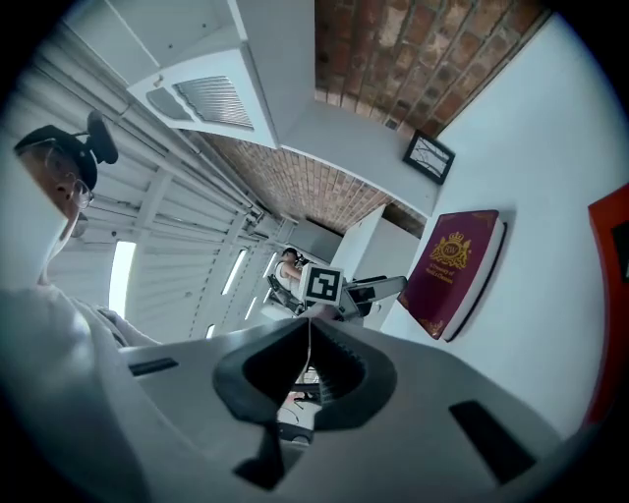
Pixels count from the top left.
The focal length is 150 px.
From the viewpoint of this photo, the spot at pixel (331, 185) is 1.16m away.
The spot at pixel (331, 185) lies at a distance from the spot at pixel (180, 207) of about 1.98m.
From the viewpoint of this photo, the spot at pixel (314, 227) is 2.64m away.
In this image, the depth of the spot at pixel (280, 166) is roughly 1.26m.
